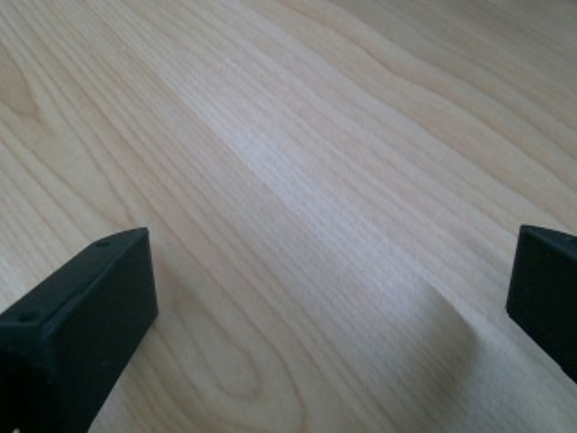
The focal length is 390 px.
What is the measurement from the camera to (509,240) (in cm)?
15.2

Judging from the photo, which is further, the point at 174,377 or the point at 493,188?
the point at 493,188

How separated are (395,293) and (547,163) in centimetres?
10.4

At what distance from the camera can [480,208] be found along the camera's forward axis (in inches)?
6.21

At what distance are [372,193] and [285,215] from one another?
0.04 meters

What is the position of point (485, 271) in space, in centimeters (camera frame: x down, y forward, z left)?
(2.1, 14.5, -7.4)

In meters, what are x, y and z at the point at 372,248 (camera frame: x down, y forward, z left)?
(0.012, 0.144, -0.031)

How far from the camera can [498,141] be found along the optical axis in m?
0.18

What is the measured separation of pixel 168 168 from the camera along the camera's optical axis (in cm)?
14.8

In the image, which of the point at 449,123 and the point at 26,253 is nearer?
the point at 26,253

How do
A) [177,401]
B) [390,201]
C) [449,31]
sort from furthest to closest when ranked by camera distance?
[449,31] > [390,201] > [177,401]

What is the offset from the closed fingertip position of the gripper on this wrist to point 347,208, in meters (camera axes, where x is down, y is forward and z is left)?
(-0.010, 0.038, -0.012)

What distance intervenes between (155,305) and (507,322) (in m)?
0.12

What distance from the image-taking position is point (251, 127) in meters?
0.16

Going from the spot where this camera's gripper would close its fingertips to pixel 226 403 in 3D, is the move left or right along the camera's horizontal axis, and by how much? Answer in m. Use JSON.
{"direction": "left", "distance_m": 0.029}

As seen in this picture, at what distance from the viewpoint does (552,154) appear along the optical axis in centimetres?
17.9

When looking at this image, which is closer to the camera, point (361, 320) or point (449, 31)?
point (361, 320)

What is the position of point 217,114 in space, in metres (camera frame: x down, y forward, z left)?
(-0.042, 0.163, 0.030)

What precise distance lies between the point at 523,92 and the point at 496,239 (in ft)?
0.31

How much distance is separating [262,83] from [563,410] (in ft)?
0.54

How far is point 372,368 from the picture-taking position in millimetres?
124

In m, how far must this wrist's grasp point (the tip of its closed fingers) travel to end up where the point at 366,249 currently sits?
0.04

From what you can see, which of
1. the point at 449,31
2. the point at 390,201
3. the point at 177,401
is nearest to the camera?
the point at 177,401

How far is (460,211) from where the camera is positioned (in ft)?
0.51

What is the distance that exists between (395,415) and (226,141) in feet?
0.38

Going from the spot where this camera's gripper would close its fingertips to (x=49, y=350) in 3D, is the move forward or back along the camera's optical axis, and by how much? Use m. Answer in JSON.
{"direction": "back", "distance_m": 0.054}

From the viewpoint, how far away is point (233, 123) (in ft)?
0.53
